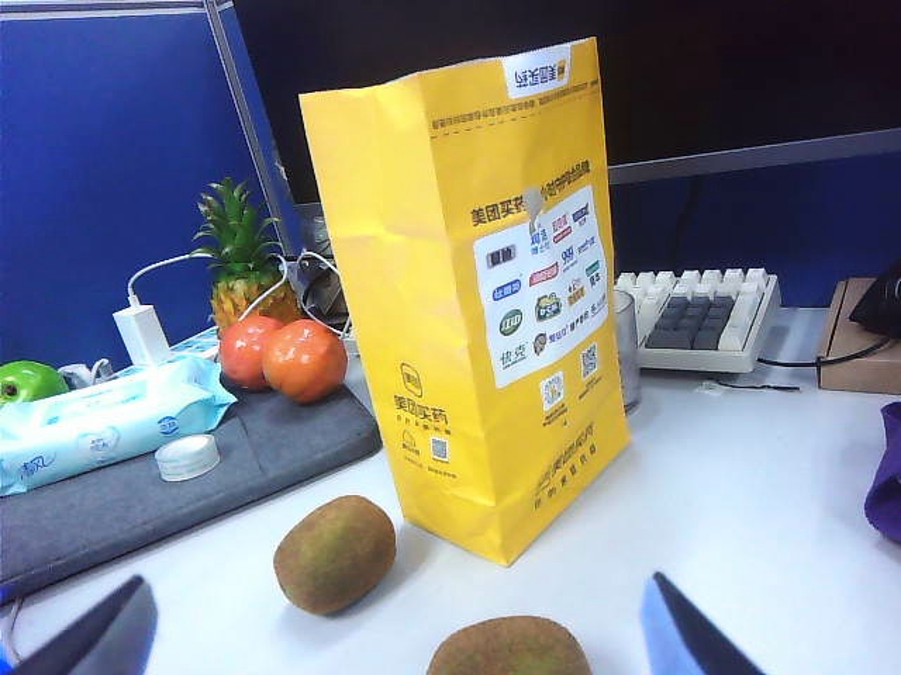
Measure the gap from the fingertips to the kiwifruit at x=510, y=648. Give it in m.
0.196 metres
